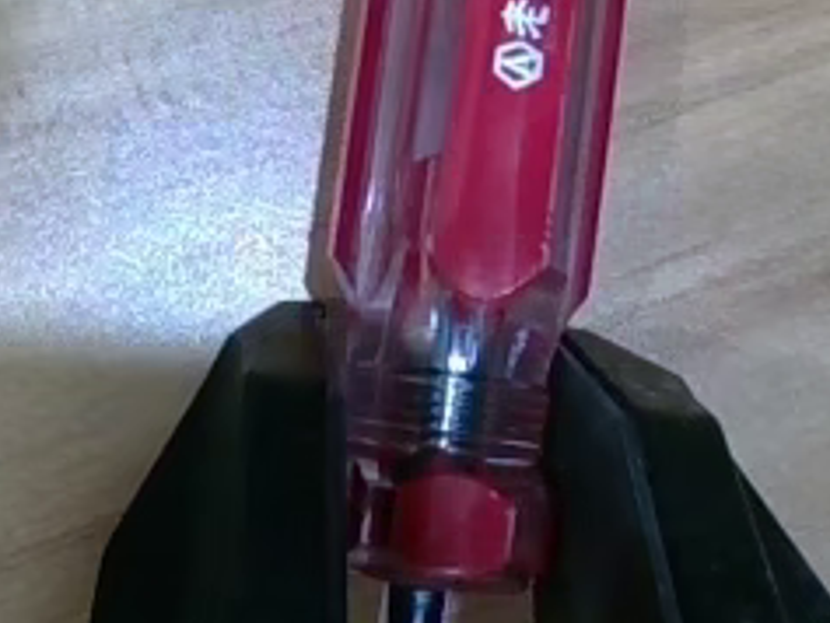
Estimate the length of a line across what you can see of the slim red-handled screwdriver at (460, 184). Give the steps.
Real span ~ 2.1 cm
Edge pixels: (343, 169), (596, 203)
Span in pixels = sqrt((596 - 343)**2 + (203 - 169)**2) = 255 px
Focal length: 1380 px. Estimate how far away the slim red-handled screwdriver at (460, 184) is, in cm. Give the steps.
Distance = focal length * real span / span in pixels = 1380 * 2.1 / 255 = 11.4 cm
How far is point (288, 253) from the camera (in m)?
0.126
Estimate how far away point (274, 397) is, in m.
0.098
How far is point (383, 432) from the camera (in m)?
0.109
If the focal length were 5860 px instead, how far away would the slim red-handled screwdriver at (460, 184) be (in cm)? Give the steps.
Distance = focal length * real span / span in pixels = 5860 * 2.1 / 255 = 48.3 cm
